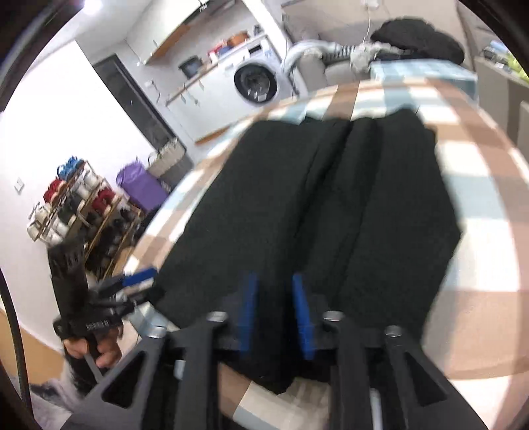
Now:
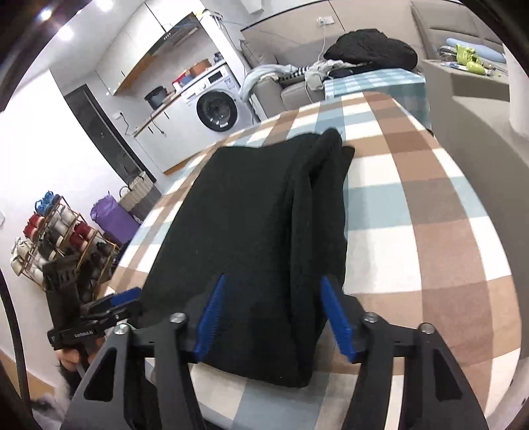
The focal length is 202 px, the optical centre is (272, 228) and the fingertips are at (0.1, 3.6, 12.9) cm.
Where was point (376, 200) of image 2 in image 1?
[470, 189]
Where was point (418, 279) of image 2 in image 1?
[516, 280]
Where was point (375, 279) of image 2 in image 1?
[472, 275]
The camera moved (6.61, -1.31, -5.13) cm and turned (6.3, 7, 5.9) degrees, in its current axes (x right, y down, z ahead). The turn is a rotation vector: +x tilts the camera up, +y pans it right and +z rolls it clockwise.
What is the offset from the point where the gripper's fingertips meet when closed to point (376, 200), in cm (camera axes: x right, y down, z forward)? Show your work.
Match in image 1: (470, 189)
Lens distortion: too large to triangulate
Depth by eye ≈ 20.6 cm
Right of the camera ≈ 11.7 cm
Down from the camera ≈ -3.2 cm
Offset = (right, down, depth) - fingertips = (11.7, -3.2, 20.6) - (0.1, 3.6, 12.9) = (11.6, -6.8, 7.7) cm
If I closed now, would that point be between the fingertips? no
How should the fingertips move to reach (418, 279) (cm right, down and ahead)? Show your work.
Match in image 1: (516, 280)
Lens distortion: too large to triangulate
Depth by eye ≈ 13.4 cm
Right of the camera ≈ 12.3 cm
Down from the camera ≈ 4.3 cm
Offset = (right, down, depth) - fingertips = (12.3, 4.3, 13.4) - (0.1, 3.6, 12.9) = (12.2, 0.7, 0.5) cm
If I closed now, would that point be between the fingertips? no
